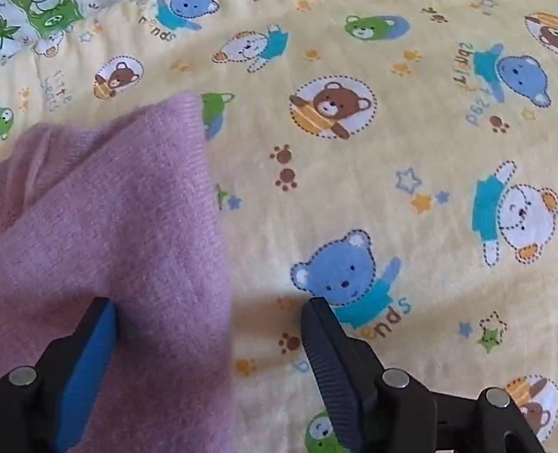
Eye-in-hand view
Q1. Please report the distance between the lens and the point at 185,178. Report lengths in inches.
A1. 4.5

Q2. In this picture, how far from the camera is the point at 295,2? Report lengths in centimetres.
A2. 15.7

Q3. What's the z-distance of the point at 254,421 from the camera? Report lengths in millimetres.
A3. 119

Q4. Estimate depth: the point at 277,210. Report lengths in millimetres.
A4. 126

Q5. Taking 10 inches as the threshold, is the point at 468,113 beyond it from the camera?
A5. No.

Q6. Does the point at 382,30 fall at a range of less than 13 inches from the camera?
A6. Yes.

